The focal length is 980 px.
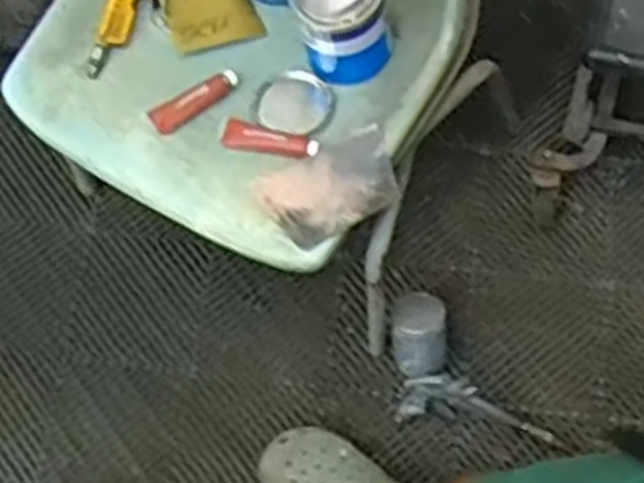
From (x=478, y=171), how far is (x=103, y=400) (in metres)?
0.674

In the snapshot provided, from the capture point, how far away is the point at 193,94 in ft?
3.775

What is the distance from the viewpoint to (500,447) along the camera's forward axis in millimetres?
1398

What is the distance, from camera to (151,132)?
3.737 ft

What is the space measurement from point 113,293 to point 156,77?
47.3 centimetres

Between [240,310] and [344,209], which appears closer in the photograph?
[344,209]

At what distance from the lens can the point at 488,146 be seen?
5.061 ft

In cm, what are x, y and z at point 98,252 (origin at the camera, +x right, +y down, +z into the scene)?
(-34.8, 1.7, 155.1)

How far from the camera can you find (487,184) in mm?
1535

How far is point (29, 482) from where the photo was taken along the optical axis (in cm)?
146.0

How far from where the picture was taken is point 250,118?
1155 mm

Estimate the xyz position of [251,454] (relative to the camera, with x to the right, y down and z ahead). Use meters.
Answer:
(-0.103, 0.315, 1.455)

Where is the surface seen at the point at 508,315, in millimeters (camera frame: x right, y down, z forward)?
(280, 111, 1463)

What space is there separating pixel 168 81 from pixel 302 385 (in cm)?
52.8

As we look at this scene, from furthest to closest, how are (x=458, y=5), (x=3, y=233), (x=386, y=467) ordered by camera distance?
(x=3, y=233) → (x=386, y=467) → (x=458, y=5)

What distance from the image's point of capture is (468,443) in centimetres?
140.2

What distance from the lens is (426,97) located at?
1136 millimetres

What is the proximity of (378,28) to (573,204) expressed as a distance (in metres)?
0.536

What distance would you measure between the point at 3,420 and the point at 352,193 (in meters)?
0.731

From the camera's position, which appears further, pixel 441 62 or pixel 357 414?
pixel 357 414

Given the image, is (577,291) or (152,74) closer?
(152,74)

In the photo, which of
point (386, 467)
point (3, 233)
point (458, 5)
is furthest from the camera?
point (3, 233)

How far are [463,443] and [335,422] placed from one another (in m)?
0.192
